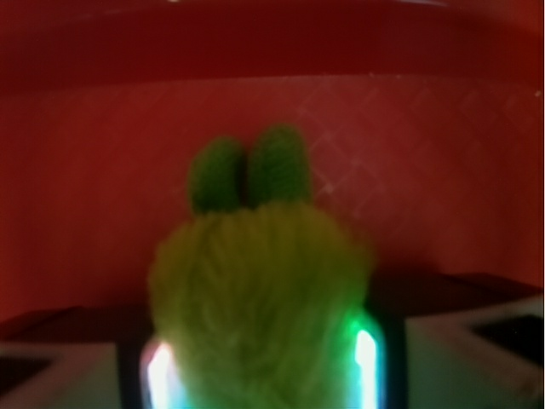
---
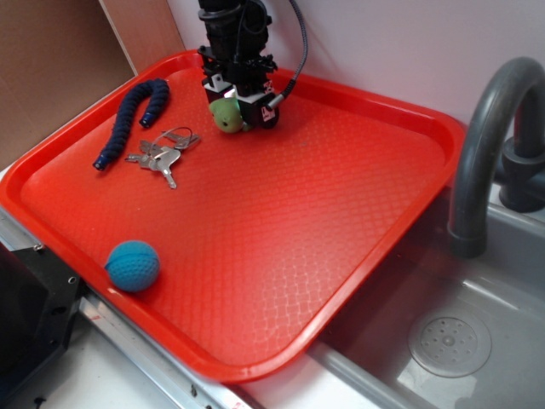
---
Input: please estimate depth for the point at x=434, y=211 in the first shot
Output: 6 centimetres
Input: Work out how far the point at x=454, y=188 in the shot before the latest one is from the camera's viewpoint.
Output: 6 centimetres
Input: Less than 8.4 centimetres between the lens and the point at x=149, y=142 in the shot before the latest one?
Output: yep
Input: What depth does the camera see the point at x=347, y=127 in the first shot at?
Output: 6 centimetres
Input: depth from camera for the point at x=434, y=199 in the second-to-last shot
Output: 6 centimetres
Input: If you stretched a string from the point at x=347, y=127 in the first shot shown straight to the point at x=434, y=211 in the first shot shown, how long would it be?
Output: 3 centimetres
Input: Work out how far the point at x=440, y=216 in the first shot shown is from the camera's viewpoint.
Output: 6 centimetres
